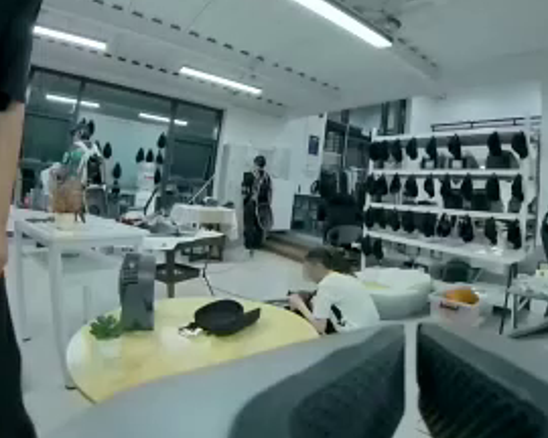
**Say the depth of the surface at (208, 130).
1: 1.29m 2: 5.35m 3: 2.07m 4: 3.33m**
2

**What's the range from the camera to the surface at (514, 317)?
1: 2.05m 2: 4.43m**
1

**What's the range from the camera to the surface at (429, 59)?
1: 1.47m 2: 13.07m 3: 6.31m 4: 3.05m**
4

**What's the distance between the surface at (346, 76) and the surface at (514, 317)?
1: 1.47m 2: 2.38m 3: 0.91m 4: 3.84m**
4

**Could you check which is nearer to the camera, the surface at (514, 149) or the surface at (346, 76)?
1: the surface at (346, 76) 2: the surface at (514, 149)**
2

